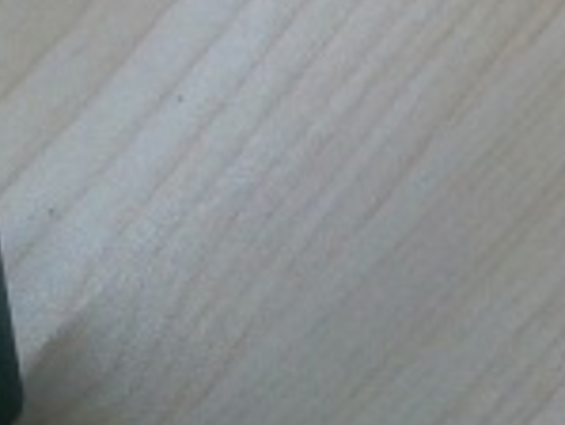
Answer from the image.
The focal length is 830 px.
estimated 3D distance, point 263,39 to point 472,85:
3.2 centimetres.
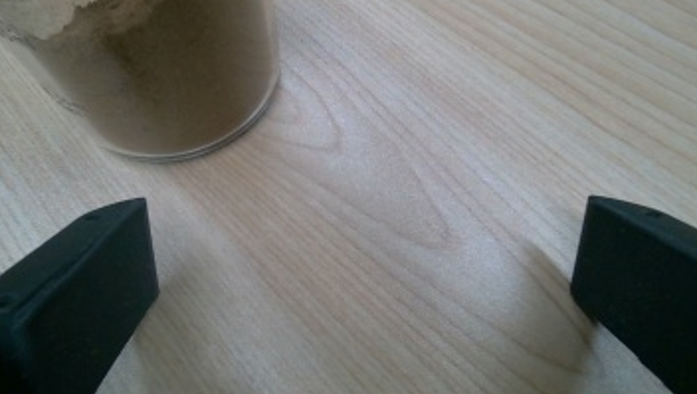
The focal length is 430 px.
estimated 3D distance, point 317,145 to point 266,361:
6.2 centimetres.
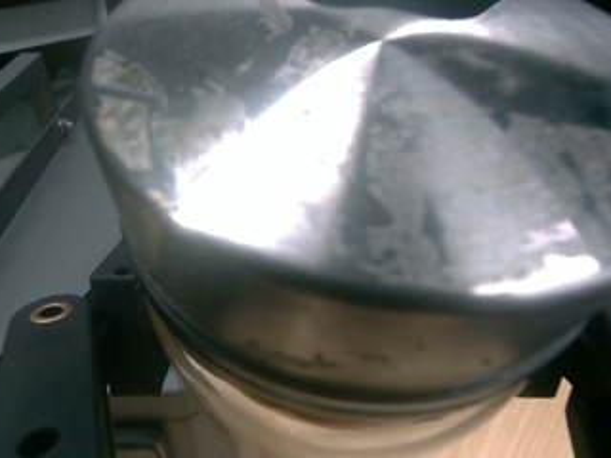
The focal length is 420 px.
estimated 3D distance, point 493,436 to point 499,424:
0.9 centimetres.
